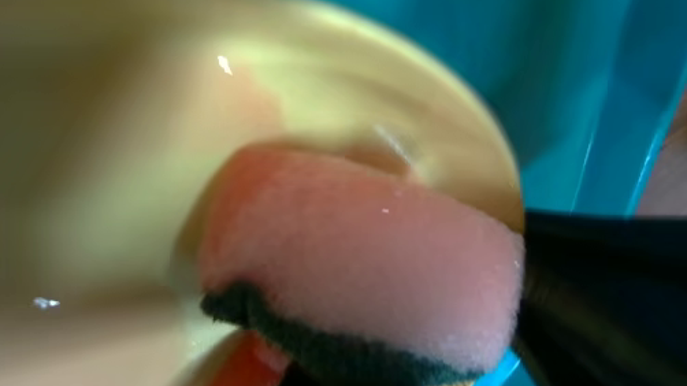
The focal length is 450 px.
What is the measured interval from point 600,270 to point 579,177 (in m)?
0.084

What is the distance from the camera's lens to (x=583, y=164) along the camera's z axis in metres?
0.149

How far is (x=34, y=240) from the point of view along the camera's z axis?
0.062m

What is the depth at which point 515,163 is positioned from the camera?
0.126 metres

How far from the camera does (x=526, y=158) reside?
0.127m

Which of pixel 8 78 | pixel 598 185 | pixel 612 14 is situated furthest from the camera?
pixel 598 185

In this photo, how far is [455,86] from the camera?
9.6 centimetres

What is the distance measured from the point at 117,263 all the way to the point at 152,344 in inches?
0.80

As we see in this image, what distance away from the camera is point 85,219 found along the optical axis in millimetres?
64

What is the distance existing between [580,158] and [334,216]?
0.382 feet

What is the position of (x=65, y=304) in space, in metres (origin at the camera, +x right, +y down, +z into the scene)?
(-0.043, 0.017, 0.069)

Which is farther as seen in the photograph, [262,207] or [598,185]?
[598,185]

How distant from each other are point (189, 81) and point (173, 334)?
0.155ft

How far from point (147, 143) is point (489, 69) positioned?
7.4 cm

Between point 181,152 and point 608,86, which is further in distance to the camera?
point 608,86

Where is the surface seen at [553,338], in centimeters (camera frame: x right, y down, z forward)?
(4.1, 2.8, 8.7)

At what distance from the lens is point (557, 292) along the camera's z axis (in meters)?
0.079

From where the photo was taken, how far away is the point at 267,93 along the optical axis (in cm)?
7.0

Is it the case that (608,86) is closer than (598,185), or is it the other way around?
(608,86)

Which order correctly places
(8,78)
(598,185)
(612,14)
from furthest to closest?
1. (598,185)
2. (612,14)
3. (8,78)

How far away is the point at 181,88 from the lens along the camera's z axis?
0.063 meters

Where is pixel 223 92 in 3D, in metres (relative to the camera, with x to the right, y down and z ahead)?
(-0.018, -0.015, 0.066)

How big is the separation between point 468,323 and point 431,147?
38mm
